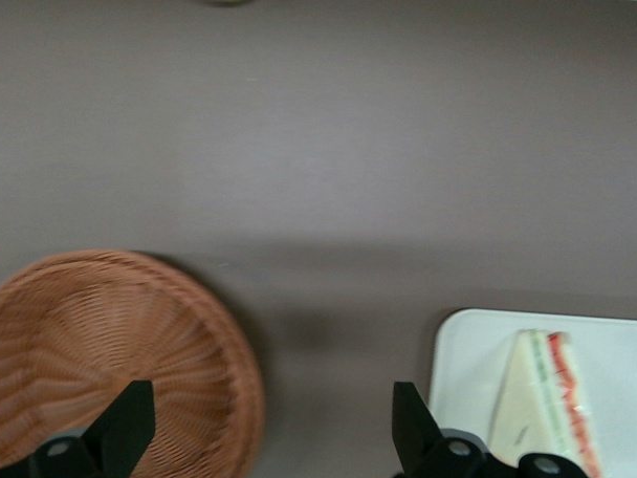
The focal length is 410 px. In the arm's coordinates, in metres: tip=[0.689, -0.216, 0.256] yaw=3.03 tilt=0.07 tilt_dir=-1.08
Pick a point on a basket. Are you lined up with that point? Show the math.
Basket: pixel (86, 322)
Where the gripper would land: (303, 282)
Gap right in the image ≈ -0.224 m
Gap up in the image ≈ -0.040 m
Image right, in the arm's axes = (cos(yaw), sin(yaw)) = (cos(3.03), sin(3.03)) = (-0.994, 0.111)
Image up, in the arm's axes = (-sin(yaw), cos(yaw)) = (-0.111, -0.994)
Move = gap right · image right + gap up · image up = -0.224 · (-0.994, 0.111) + (-0.040) · (-0.111, -0.994) = (0.227, 0.015) m
New position = tip + move = (0.689, -0.216) + (0.227, 0.015) = (0.916, -0.201) m
Distance to move = √(0.227² + 0.015²) = 0.227 m
Lined up (within 0.02 m)? 0.227 ≥ 0.02, so no
